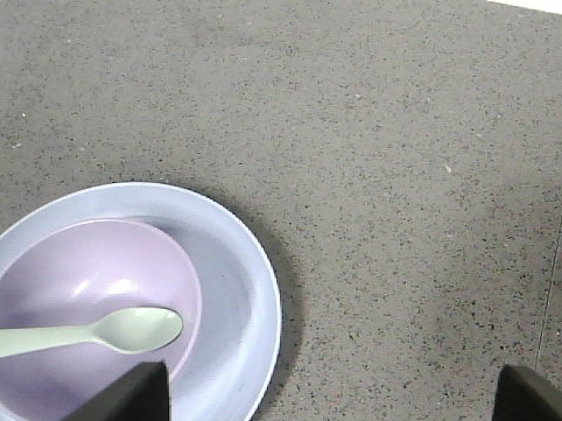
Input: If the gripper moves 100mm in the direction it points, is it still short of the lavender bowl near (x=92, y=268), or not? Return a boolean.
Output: true
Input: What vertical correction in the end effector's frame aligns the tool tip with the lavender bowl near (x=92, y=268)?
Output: down 81mm
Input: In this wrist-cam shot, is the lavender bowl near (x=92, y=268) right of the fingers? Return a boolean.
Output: false
